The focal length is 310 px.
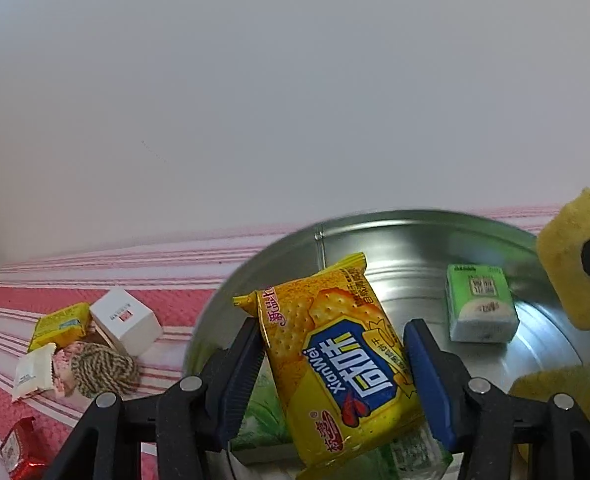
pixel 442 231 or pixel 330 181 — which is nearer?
pixel 442 231

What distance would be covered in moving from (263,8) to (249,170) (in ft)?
0.606

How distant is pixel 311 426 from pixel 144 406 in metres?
0.054

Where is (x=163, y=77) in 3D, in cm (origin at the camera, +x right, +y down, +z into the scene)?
(-15.1, -17.7, 28.3)

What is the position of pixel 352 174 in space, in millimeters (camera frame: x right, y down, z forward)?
(67, -77, 352)

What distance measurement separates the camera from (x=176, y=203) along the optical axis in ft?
1.195

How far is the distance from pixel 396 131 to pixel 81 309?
0.379m

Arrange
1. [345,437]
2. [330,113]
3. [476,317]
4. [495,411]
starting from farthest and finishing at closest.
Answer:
[330,113] → [476,317] → [345,437] → [495,411]

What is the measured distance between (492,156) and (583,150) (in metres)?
0.197

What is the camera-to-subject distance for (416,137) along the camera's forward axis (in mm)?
325

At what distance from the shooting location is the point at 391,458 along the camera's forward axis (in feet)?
0.285

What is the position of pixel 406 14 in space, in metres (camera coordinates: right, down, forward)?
(0.112, -0.245, 0.248)

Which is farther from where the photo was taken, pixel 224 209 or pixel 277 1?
pixel 224 209

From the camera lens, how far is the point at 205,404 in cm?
7.3

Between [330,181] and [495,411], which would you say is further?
[330,181]

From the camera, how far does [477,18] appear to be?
9.35 inches

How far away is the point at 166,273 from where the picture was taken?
12.27 inches

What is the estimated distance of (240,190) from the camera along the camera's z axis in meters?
0.356

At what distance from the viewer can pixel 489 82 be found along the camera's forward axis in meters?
0.278

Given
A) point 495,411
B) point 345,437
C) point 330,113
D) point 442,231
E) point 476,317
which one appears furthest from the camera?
point 330,113

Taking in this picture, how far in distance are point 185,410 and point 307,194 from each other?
31.4 cm

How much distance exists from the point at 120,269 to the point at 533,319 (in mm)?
427

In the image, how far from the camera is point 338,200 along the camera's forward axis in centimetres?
36.7
